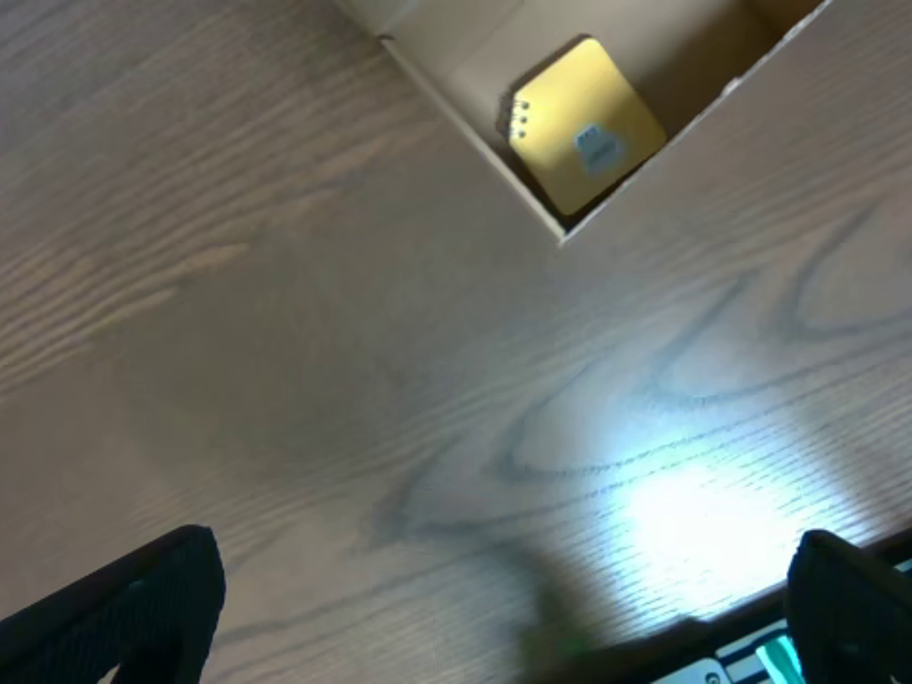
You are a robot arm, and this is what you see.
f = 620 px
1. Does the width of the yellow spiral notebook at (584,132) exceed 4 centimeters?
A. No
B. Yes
B.
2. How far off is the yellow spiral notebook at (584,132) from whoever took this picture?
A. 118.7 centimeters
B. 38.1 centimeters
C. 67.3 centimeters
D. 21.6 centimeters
B.
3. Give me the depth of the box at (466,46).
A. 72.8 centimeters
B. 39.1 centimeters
B.
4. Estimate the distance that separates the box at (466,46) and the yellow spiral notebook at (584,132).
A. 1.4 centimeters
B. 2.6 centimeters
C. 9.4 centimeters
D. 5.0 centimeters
C.
